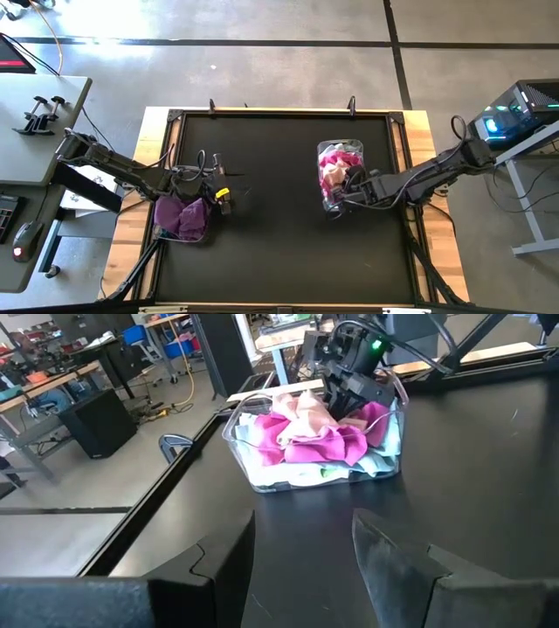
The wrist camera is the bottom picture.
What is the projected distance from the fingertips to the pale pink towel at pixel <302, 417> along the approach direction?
0.281 metres forward.
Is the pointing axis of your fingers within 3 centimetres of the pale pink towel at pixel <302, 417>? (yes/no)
yes
